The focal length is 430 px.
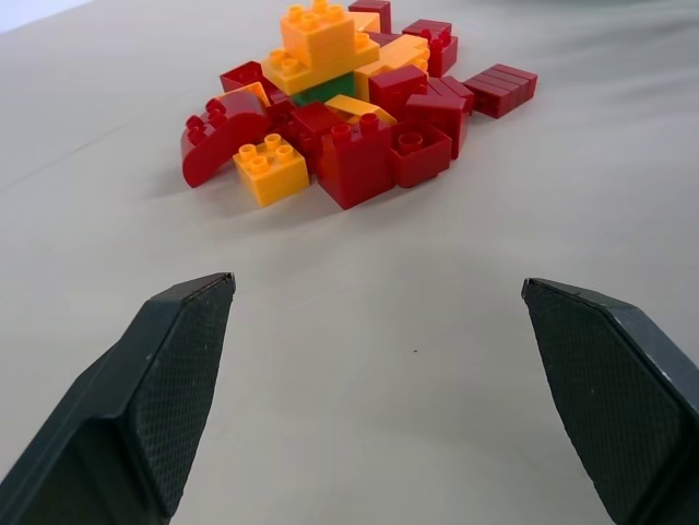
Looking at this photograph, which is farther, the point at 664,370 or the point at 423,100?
the point at 423,100

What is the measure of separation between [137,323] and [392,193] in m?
0.17

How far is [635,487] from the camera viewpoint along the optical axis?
0.07 meters

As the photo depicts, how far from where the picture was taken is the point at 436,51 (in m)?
0.29

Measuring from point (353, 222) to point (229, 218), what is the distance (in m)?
0.07

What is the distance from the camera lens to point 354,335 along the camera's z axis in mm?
158

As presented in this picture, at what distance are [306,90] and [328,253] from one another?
0.10 meters

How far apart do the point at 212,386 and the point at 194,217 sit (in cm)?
16.4

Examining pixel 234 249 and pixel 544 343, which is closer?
pixel 544 343

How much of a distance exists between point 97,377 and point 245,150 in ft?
0.62

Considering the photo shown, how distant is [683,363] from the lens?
63 mm

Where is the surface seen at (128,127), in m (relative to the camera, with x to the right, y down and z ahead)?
(-0.167, -0.103, 0.321)

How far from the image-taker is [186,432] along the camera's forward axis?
72mm

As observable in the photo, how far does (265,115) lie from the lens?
9.40 inches

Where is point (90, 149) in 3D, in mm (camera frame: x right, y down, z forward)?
(-184, -82, 303)

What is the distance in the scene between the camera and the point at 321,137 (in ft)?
0.69

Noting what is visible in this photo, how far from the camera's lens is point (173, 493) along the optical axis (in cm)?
6.8

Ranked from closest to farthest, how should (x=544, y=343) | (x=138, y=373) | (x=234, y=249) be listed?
(x=138, y=373)
(x=544, y=343)
(x=234, y=249)

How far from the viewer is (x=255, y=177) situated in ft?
0.71

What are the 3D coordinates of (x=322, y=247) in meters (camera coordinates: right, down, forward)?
(-0.012, -0.008, 0.201)

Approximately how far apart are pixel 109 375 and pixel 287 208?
17.2 cm

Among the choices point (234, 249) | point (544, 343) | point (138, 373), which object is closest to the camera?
point (138, 373)
